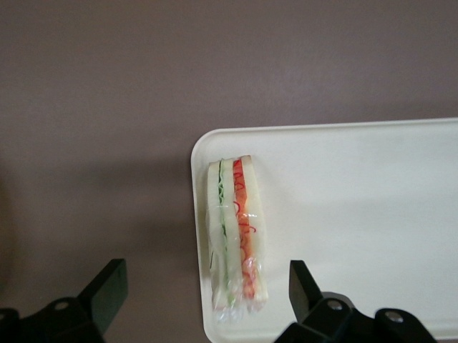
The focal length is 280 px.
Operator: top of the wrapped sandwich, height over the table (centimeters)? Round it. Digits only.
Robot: 9
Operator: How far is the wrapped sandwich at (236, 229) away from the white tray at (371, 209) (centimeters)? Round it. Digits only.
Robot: 17
